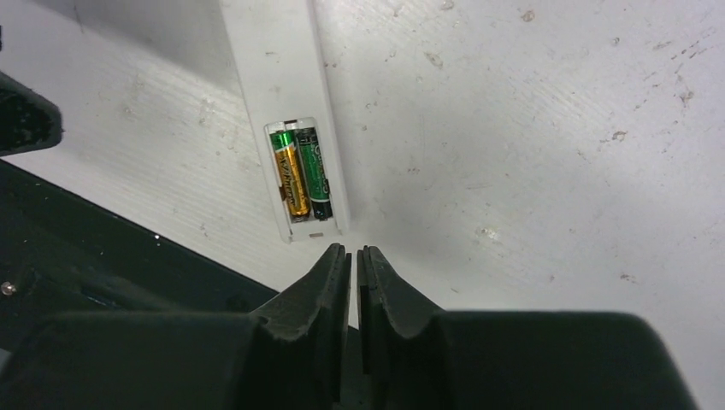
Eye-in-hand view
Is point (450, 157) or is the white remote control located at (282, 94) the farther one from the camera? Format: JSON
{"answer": "point (450, 157)"}
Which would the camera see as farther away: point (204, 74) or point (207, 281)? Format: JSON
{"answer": "point (207, 281)"}
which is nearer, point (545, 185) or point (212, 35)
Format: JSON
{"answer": "point (212, 35)"}
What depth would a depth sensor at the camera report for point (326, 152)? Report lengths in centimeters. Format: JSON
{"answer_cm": 16.9}
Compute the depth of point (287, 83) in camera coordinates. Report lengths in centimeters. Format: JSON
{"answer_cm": 15.7}
